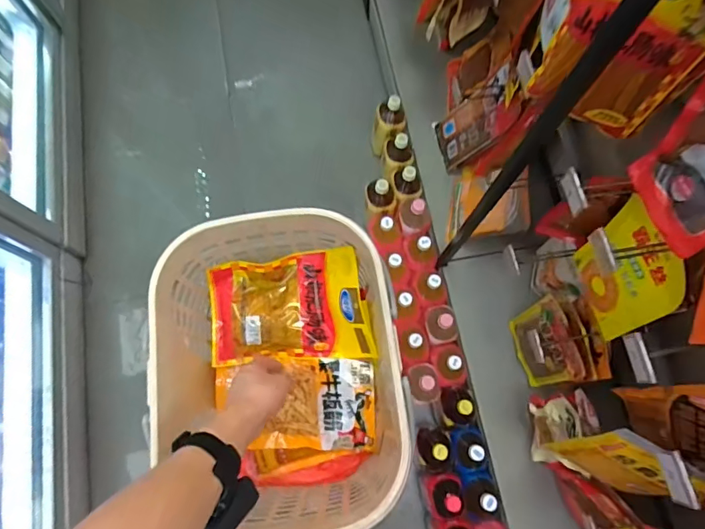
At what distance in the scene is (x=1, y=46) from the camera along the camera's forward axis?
3.982 ft

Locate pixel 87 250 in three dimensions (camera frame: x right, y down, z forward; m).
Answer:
(-0.734, -0.039, 1.306)

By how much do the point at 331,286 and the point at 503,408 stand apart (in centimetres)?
66.3

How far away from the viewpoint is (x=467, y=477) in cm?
104.7

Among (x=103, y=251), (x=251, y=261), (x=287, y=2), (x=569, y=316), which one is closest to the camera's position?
(x=251, y=261)

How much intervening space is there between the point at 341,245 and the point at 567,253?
581 millimetres

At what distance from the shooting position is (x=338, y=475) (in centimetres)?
71.1

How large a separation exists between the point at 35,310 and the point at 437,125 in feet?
3.60

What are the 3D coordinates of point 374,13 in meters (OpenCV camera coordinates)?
(0.065, -0.739, 1.395)

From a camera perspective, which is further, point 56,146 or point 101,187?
point 101,187

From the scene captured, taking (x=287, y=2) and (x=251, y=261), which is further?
(x=287, y=2)

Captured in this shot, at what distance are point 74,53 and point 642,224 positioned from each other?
1.56m

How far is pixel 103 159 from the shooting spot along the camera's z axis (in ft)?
4.73

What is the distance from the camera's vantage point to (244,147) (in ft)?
4.91

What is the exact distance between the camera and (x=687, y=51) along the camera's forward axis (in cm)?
53.5

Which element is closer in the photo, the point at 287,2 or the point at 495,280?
the point at 495,280

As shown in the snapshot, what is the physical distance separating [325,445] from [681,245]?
556 mm

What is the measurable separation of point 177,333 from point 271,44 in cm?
119.1

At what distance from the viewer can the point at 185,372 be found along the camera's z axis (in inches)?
25.12

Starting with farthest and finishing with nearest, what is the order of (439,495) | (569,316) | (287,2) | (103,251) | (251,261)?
(287,2) > (103,251) > (439,495) > (569,316) > (251,261)

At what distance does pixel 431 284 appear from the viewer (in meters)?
1.10

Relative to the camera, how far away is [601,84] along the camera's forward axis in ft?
2.06

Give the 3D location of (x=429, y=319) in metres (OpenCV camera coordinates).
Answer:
(0.184, 0.130, 1.126)
